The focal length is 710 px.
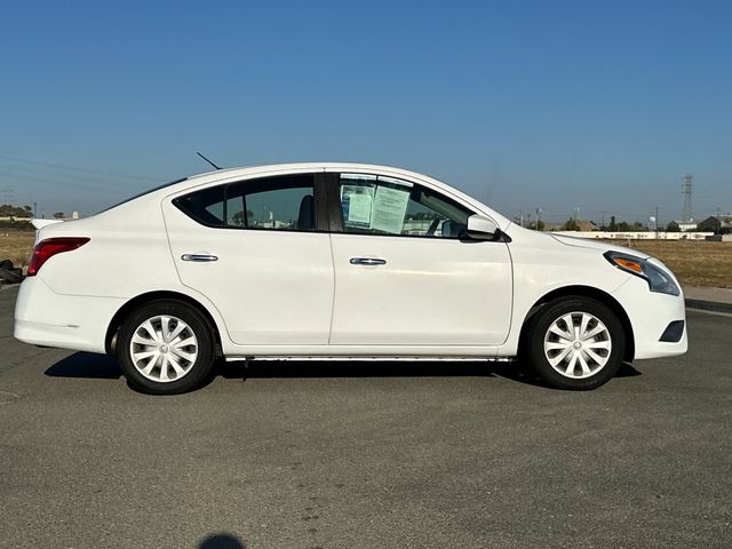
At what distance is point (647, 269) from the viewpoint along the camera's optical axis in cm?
570

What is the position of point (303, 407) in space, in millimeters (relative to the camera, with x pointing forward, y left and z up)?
(5137, 449, -961)

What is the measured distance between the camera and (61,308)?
5.37 meters

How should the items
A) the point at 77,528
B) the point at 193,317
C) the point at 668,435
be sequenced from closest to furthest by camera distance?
the point at 77,528 → the point at 668,435 → the point at 193,317

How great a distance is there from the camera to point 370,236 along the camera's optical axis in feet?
18.1

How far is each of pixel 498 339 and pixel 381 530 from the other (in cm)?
267

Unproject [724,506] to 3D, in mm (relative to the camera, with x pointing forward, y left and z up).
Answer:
(3398, -1711, -1105)

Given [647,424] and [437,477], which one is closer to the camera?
[437,477]

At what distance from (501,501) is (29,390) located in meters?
4.07

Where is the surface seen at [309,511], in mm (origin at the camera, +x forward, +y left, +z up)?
(3342, 266, -1113)

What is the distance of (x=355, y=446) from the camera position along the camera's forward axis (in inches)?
169

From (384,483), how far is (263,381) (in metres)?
2.48

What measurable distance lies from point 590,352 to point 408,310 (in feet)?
4.82

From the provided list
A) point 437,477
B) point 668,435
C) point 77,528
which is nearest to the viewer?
point 77,528

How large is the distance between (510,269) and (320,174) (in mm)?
1663

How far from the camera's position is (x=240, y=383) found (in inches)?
232

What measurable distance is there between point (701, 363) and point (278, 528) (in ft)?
17.5

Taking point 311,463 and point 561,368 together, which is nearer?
point 311,463

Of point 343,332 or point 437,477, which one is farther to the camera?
point 343,332

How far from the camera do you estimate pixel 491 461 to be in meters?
4.01

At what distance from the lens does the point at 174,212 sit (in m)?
5.48

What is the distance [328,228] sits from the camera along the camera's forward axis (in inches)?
217

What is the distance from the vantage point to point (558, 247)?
5.62 meters
